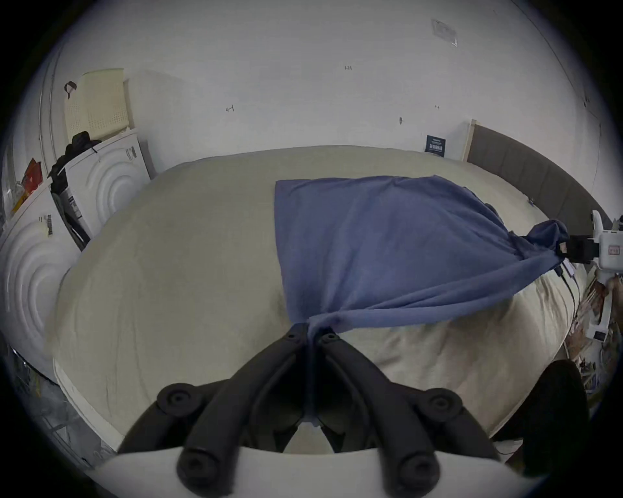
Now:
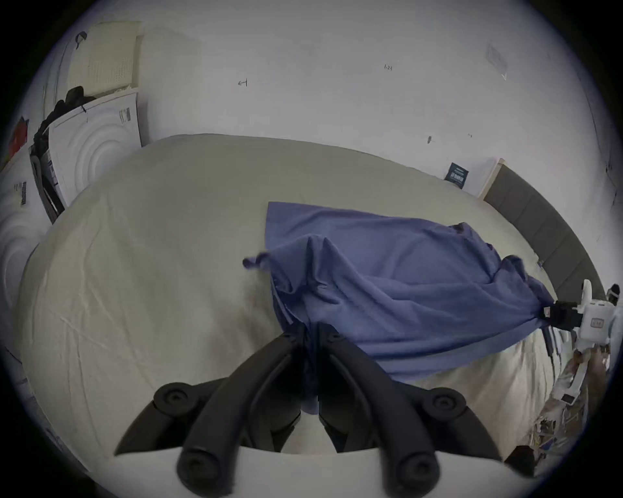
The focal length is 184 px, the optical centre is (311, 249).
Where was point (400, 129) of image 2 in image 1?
[371, 117]
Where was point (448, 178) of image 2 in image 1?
[428, 150]
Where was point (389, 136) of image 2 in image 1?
[363, 126]
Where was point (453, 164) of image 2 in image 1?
[429, 137]
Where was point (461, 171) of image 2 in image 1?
[438, 141]
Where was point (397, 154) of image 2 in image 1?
[375, 140]
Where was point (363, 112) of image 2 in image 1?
[335, 111]
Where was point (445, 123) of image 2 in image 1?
[412, 100]
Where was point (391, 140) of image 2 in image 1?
[366, 129]
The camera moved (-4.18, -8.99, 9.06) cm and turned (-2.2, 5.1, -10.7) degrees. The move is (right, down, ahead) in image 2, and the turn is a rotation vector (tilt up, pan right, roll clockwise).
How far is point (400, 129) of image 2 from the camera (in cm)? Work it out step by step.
Same point in image 1: (371, 117)
Lens distortion: too large to triangulate
Estimated depth ~ 65.7 cm
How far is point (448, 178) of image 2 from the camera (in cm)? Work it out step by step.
Same point in image 1: (428, 150)
Lens distortion: too large to triangulate
Estimated depth ~ 81.3 cm
